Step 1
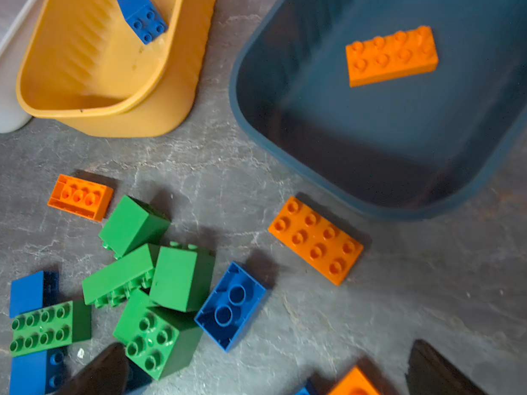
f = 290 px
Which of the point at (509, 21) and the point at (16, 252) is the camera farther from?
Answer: The point at (16, 252).
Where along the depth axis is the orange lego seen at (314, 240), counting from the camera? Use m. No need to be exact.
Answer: Roughly 0.21 m.
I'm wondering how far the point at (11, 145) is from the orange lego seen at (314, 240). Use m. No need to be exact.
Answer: Roughly 0.38 m.
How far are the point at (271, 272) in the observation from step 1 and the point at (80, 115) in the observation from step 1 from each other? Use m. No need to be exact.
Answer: Roughly 0.19 m.
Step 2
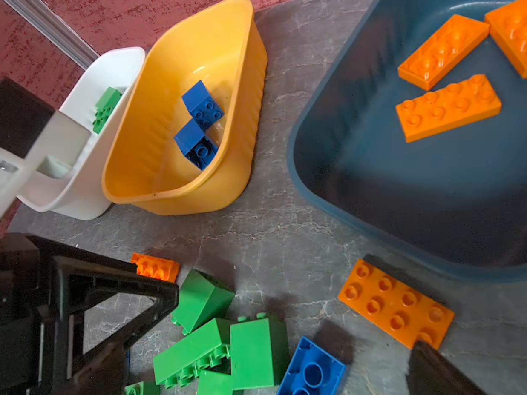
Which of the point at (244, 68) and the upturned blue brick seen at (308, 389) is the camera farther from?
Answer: The point at (244, 68).
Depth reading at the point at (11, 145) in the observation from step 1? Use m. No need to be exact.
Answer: Roughly 0.34 m.
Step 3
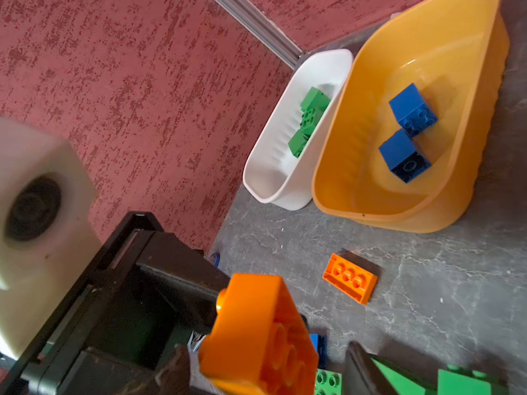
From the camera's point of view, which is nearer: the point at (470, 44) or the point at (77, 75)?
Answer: The point at (470, 44).
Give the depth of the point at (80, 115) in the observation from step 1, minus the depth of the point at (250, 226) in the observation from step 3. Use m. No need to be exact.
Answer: -0.35 m.
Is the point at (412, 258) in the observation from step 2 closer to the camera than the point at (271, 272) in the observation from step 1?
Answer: Yes.
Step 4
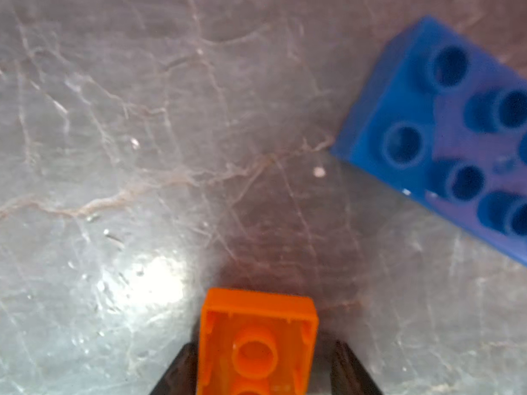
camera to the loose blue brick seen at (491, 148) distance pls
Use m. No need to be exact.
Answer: Roughly 0.06 m.
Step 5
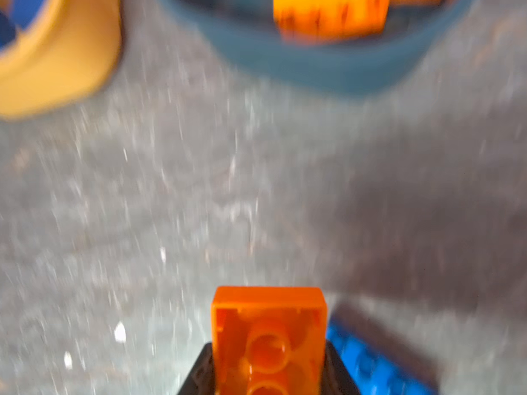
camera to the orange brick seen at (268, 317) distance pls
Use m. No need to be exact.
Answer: Roughly 0.08 m.
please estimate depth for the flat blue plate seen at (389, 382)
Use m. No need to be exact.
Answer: Roughly 0.14 m.
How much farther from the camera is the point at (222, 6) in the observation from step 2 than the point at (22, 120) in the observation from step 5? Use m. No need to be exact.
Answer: 0.09 m.
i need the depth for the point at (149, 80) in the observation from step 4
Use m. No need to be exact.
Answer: Roughly 0.08 m.
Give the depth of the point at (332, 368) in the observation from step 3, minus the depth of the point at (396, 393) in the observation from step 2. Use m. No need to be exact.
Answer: 0.13 m.
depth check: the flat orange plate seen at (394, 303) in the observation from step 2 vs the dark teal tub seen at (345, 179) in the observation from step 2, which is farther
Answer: The dark teal tub.
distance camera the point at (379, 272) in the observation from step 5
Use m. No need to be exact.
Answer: Roughly 0.16 m.
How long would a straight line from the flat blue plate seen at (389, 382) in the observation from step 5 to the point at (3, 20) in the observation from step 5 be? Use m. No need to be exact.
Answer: Roughly 0.40 m.
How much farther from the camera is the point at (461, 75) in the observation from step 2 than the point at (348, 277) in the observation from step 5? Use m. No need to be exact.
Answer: 0.07 m.
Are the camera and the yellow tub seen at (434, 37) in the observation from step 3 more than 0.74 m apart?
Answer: No.
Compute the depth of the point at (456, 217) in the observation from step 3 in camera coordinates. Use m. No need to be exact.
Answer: Roughly 0.26 m.
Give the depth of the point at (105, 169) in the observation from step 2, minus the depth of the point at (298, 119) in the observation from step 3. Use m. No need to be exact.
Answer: -0.24 m.
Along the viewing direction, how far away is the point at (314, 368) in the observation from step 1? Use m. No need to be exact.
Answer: Roughly 0.20 m.
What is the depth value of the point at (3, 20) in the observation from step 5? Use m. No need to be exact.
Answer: Roughly 0.26 m.
